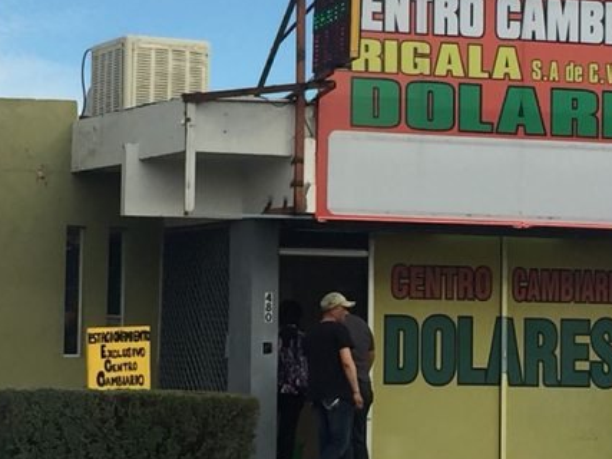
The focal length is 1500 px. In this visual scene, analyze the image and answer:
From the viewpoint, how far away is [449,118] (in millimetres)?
14268

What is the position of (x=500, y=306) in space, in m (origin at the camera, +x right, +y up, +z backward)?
(1.96, -0.77, -15.15)

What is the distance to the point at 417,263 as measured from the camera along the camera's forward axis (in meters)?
15.0

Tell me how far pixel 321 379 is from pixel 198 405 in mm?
1415

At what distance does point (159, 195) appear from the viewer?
1435 cm

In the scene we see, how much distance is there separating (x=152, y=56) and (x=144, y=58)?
9 centimetres

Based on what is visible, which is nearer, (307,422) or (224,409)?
(224,409)

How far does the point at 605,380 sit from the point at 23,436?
20.8ft

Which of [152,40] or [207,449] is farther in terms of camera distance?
[152,40]

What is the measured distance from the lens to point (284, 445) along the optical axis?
1470cm

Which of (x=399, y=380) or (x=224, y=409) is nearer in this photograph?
(x=224, y=409)

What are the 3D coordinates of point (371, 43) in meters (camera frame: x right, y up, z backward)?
(0.62, 1.75, -14.18)

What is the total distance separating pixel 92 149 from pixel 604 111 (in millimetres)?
5146

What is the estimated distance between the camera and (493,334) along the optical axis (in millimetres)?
15113

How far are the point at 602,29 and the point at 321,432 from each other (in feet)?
16.1

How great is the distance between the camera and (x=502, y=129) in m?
14.4

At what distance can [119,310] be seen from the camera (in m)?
16.0

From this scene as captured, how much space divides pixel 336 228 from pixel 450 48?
80.8 inches

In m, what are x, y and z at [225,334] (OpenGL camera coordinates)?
(-0.79, -1.03, -14.68)

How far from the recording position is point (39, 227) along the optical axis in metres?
15.6

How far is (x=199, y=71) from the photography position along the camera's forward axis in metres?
15.9
